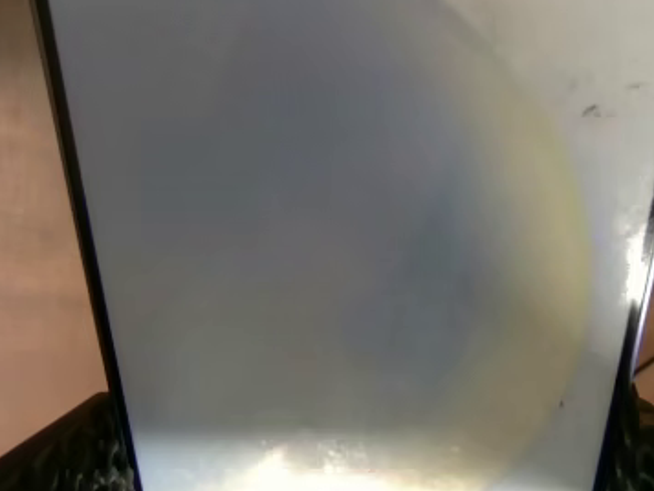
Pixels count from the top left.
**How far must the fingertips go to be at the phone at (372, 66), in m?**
0.057

